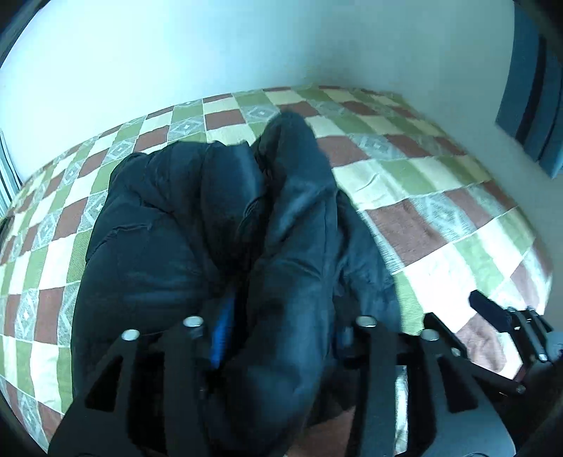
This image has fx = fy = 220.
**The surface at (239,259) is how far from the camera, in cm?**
14.3 centimeters.

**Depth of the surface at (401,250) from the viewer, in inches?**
10.0 inches.

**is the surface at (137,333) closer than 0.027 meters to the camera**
No.

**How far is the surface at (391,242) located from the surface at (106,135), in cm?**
84.3 centimeters.

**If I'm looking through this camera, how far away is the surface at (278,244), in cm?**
11.9 centimeters.

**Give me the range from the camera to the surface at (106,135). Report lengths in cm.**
50.4 centimeters.

